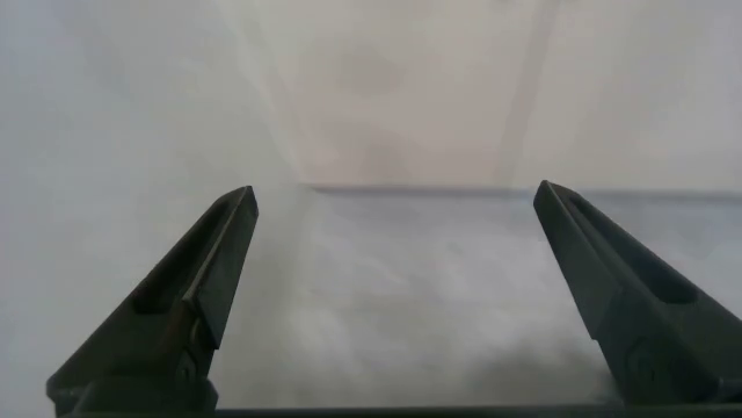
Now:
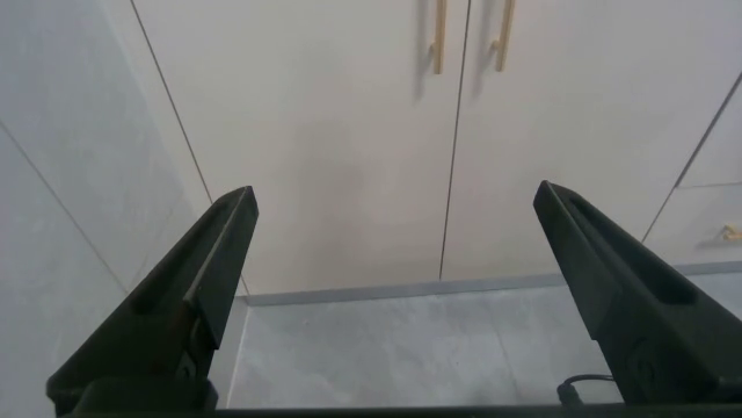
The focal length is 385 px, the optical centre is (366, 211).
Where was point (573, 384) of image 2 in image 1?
hidden
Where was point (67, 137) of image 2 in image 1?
[160, 51]
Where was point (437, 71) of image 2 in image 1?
out of view
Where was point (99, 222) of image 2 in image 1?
[191, 127]
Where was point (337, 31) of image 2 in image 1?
out of view
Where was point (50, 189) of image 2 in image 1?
[152, 102]
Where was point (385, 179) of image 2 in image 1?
[453, 90]
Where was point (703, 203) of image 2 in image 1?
out of view
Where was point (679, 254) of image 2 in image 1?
out of view
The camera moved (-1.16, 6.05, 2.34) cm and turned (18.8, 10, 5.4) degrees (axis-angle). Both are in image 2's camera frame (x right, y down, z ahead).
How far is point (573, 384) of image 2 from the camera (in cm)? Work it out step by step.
In image 1: hidden, so can't triangulate
Depth ≈ 73.8 cm
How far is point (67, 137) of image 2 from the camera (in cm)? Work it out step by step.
In image 1: (160, 51)
Lens distortion: small
Corrected for the turn = (160, 51) rotated by (-18.8, -10, -5.4) degrees = (74, 199)
Parallax in y = 199 − 137 = 62 px
Pixels from centre = 199 − 211 = -12 px
Depth = (focal length × move down − pixels from centre × move ahead) / parallax = (385 × 6.05 − (-12) × 2.34) / 62 = (2329.25 − (-28.08)) / 62 = 2357.33 / 62 = 38.0 cm
